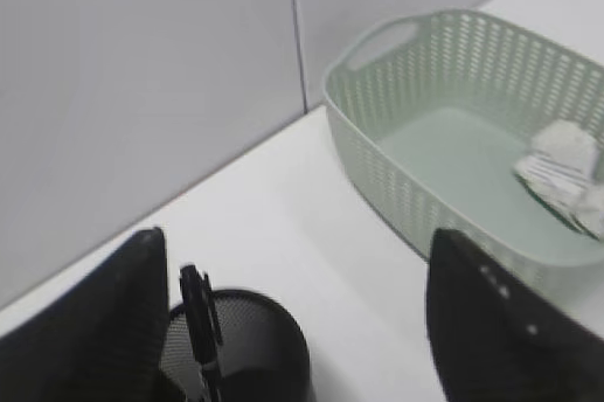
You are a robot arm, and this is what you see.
1. sideways offset the waste paper near (x=575, y=179) vs gripper
Answer in a sentence.
Relative to the jaws, the side-to-side position of the waste paper near (x=575, y=179) is 194 mm right.
2. Along the line the hand is pointing, how far ahead of the fingertips does the waste paper near (x=575, y=179) lie? Answer in a sentence.
The axial distance from the jaws to the waste paper near (x=575, y=179) is 252 mm.
